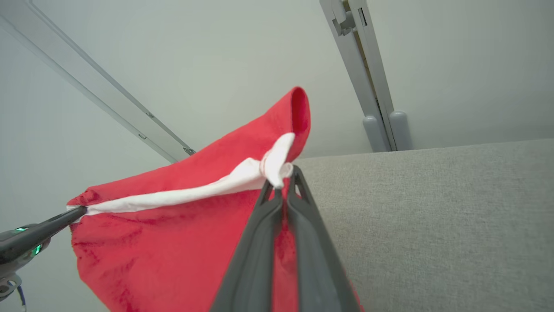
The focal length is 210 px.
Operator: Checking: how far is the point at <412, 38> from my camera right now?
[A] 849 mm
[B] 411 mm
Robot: B
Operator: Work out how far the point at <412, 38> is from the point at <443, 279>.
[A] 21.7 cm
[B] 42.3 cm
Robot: B
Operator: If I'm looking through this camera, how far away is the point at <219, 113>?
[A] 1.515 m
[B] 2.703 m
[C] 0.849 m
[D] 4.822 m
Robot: C
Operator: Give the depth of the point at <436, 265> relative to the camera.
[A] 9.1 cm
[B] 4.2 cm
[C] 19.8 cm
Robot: C
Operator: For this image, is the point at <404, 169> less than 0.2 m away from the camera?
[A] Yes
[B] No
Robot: B
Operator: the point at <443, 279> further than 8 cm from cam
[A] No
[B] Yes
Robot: B
